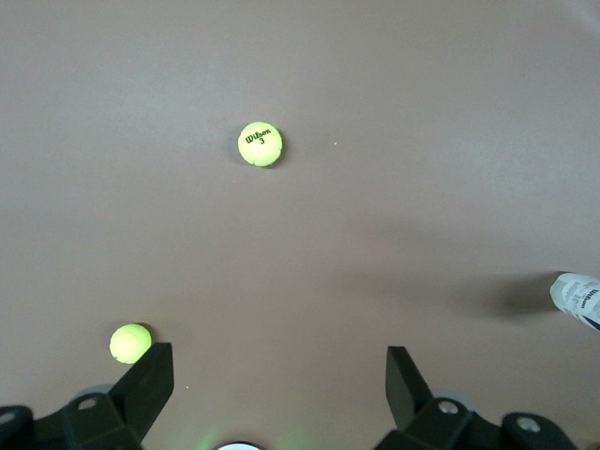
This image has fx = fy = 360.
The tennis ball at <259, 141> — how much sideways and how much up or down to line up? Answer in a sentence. You point straight at the tennis ball at <259, 141> after moving 5.7 cm left and 16.2 cm up.
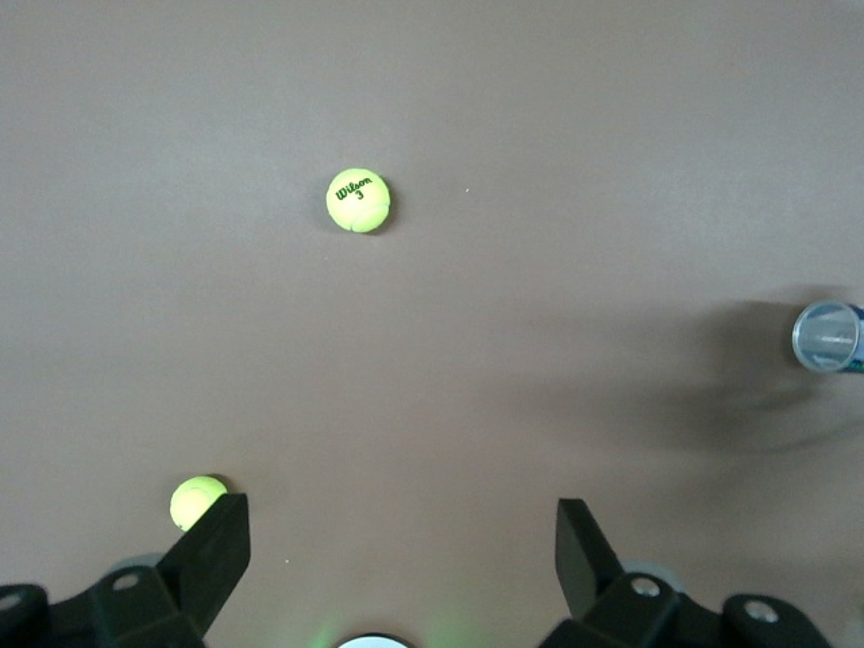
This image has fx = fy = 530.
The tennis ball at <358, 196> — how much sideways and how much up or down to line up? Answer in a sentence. You point straight at the tennis ball at <358, 196> after moving 7.3 cm left and 16.9 cm up.
